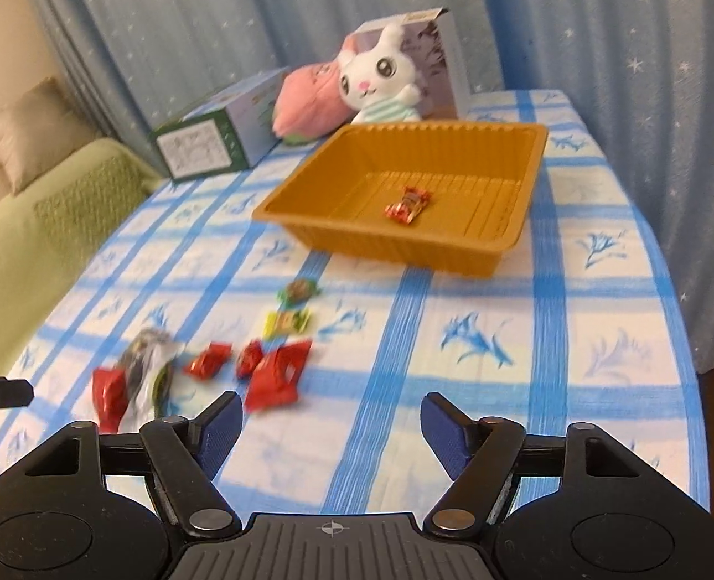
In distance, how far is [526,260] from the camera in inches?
14.20

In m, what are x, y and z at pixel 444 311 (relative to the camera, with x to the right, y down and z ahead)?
(0.074, 0.018, 0.345)

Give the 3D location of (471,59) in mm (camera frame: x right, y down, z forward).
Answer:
(226, -441, 688)

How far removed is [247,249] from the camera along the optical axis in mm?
505

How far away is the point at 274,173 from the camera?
25.87 inches

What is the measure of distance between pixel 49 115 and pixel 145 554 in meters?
1.83

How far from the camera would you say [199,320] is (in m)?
0.43

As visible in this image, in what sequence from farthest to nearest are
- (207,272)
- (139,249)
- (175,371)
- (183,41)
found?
(183,41)
(139,249)
(207,272)
(175,371)

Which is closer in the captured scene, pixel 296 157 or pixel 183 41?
pixel 296 157

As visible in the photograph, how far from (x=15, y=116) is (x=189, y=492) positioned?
182.4 centimetres

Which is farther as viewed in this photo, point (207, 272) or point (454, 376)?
point (207, 272)

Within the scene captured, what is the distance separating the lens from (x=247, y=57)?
3.030ft

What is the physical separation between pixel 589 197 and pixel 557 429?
27.6cm

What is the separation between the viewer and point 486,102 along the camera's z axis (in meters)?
0.67

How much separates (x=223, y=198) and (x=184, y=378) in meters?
0.36

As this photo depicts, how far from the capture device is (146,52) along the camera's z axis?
3.692 feet

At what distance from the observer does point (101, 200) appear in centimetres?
122.2

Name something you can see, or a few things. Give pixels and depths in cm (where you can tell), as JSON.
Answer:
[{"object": "orange plastic tray", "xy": [311, 233]}, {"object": "white rabbit plush", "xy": [376, 77], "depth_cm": 51.6}, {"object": "green box", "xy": [212, 139], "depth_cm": 67.4}]
